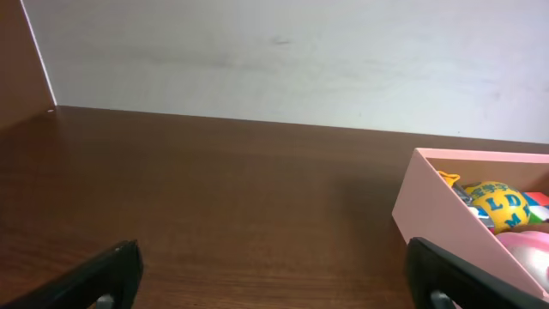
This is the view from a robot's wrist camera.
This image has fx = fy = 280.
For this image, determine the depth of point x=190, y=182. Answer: 16.5 in.
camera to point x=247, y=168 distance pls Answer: 18.1 in.
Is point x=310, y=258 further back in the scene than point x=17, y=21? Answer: No.
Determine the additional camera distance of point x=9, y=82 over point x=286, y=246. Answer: 9.0 in.
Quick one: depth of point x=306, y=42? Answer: 21.6 in.
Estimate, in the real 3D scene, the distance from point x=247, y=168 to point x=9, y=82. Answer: 20.4 in.
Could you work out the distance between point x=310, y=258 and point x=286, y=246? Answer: 1.2 in.
